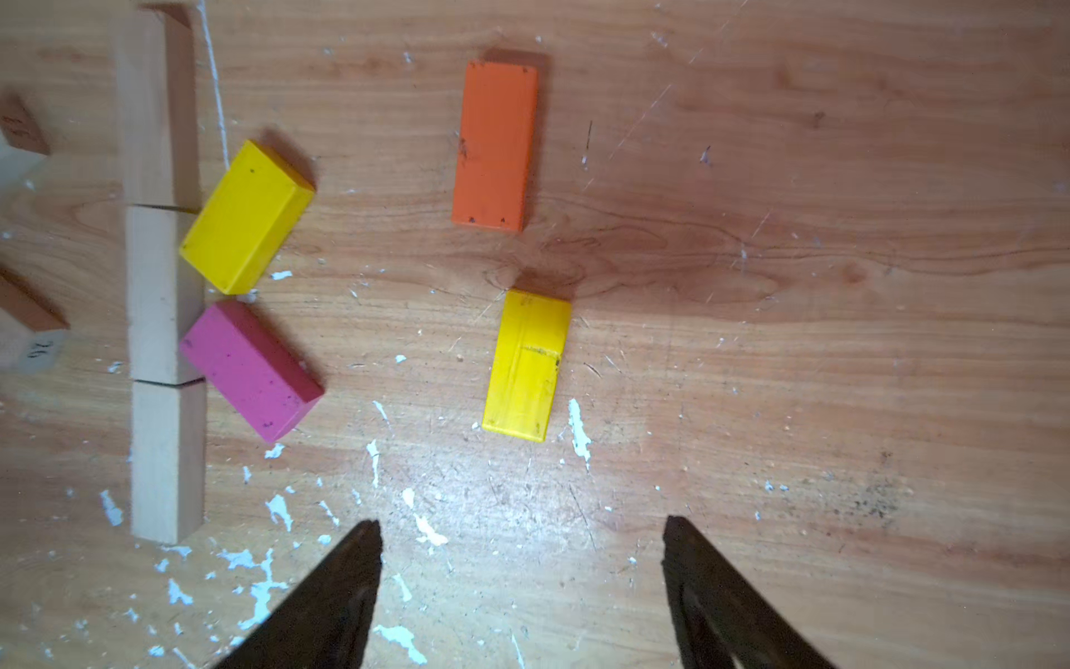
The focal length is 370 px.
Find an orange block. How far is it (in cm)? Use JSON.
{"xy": [495, 144], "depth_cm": 15.4}
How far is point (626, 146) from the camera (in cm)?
16.4
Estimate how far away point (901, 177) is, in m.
0.157
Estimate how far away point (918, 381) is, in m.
0.166
